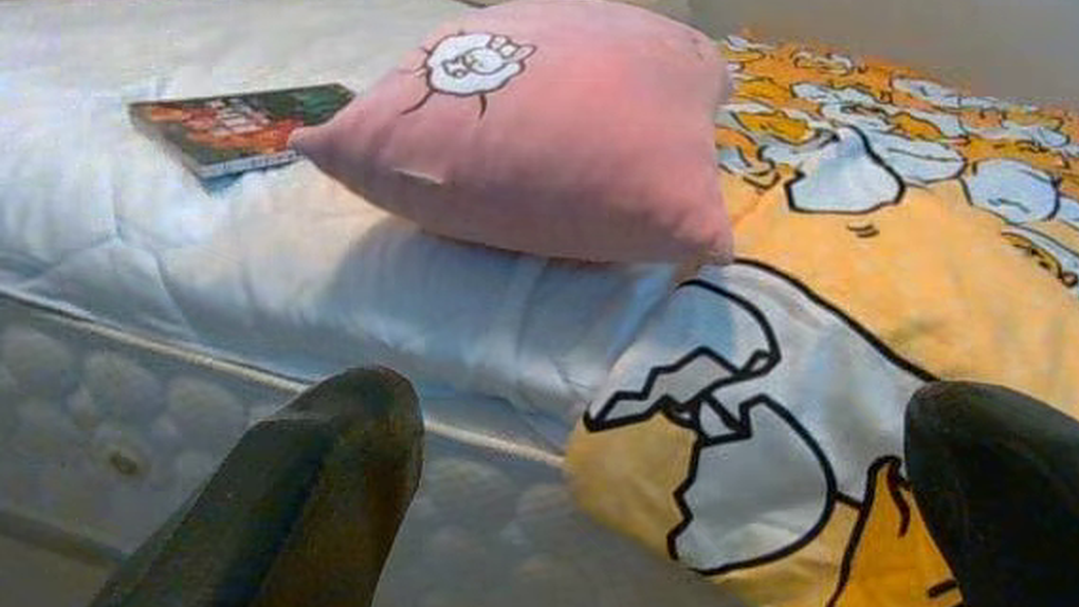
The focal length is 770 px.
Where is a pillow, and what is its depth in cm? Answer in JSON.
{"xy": [545, 126], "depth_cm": 44.1}
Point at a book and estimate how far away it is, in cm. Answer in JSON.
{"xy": [224, 135], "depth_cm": 61.6}
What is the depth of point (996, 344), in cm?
44.1
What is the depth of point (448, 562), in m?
0.56
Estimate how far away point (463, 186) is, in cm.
44.7
